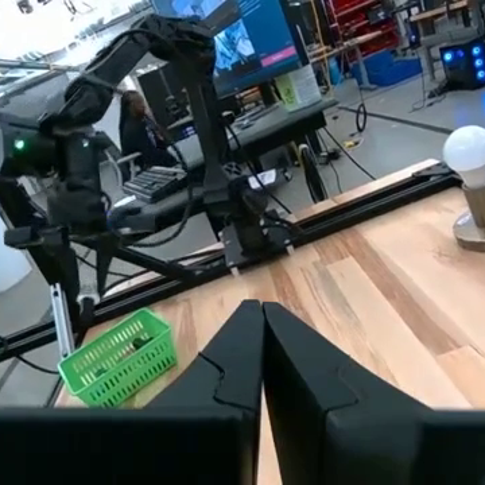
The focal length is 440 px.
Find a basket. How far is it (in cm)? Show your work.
Location: (136, 361)
Opposite edges: (71, 394), (170, 329)
Size in the image = sqrt((170 - 71)**2 + (394 - 329)**2) = 118 px
Physical size ~ 16.0 cm
Distance = focal length * physical size / size in the image = 440 * 16.0 / 118 = 59.7 cm
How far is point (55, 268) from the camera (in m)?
0.804
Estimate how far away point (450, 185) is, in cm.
76.8
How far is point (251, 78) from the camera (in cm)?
119.4
